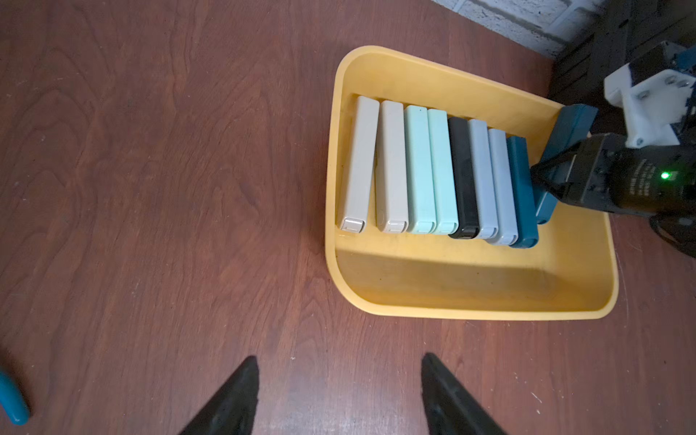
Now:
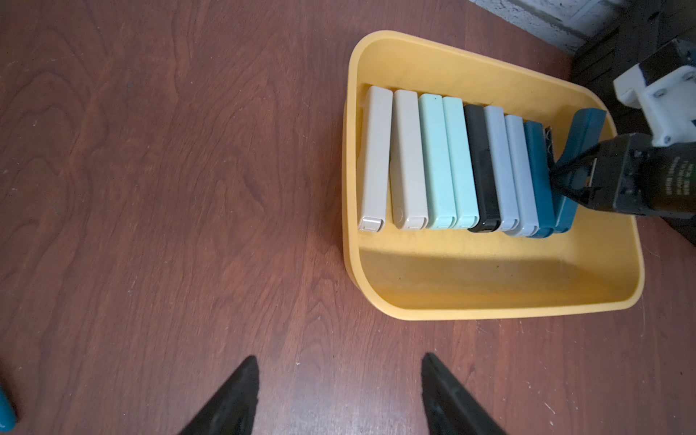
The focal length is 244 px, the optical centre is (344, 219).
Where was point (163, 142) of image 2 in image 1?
[163, 153]
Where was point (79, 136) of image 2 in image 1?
[84, 148]
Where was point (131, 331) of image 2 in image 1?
[135, 330]
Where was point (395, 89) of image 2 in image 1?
[382, 100]
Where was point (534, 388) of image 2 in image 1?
[520, 378]
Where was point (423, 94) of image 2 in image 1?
[409, 105]
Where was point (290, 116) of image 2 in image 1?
[283, 125]
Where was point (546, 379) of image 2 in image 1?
[532, 370]
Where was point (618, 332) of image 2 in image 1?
[602, 323]
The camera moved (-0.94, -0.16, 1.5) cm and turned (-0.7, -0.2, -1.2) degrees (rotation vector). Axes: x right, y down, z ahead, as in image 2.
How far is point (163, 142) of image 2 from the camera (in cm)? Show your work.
Same point in image 1: (163, 153)
Lens distortion: small
Corrected for the turn = (163, 153) rotated by (0.7, 0.2, 1.2) degrees = (165, 146)
Shift in y = 146 - 142 = 4 px, too small to triangulate
Depth by eye ~ 22.7 cm
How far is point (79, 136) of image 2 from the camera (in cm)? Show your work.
Same point in image 1: (84, 148)
Lens distortion: small
Corrected for the turn = (84, 148) rotated by (0.7, 0.2, 1.2) degrees = (86, 140)
Shift in x = 86 - 79 = 7 px, too small to triangulate
Depth by eye ~ 21.0 cm
